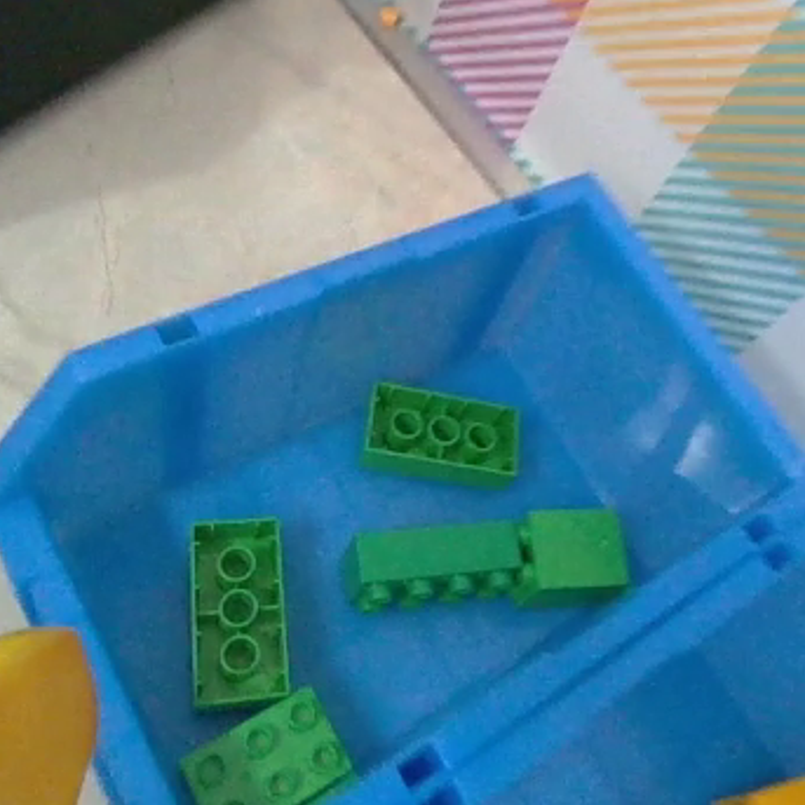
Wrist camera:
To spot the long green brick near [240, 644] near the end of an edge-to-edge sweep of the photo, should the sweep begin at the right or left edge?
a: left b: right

b

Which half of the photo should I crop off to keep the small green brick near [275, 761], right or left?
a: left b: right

b

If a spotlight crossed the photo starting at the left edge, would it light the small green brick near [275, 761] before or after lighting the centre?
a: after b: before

b

